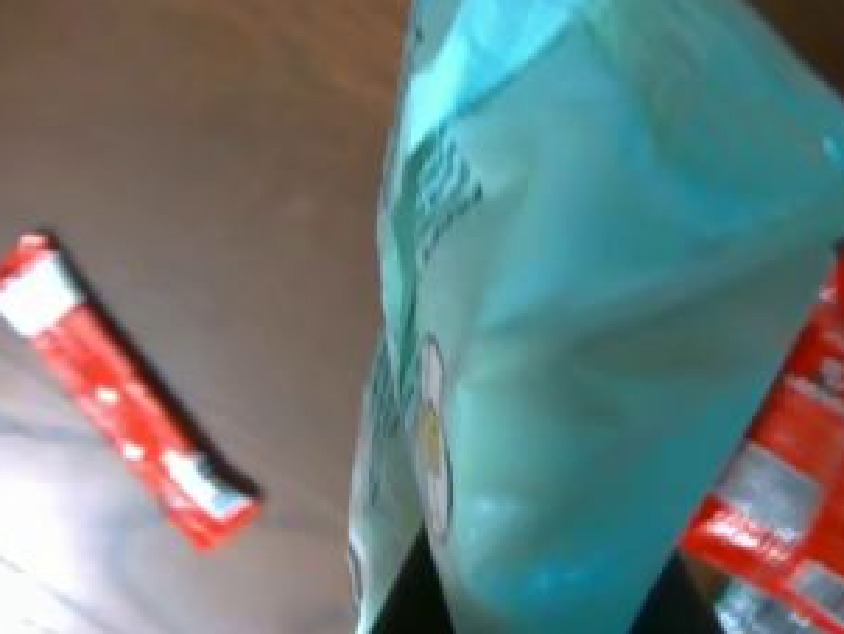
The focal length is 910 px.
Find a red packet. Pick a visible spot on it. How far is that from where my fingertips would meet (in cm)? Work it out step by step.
Where the fingertips would meet: at (518, 555), depth: about 9.5 cm
Red packet: at (34, 291), depth: about 39.5 cm
Ahead = object depth - fingertip depth = 39.5 - 9.5 = 30.0 cm
Right of the fingertips: about -21.2 cm
Down from the fingertips: about -0.5 cm
Total distance = sqrt(ahead^2 + right^2 + down^2) = sqrt(30.0^2 + (-21.2)^2 + (-0.5)^2) = 36.7 cm
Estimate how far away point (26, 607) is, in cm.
39.4
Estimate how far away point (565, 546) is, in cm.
6.7
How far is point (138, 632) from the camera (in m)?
0.402
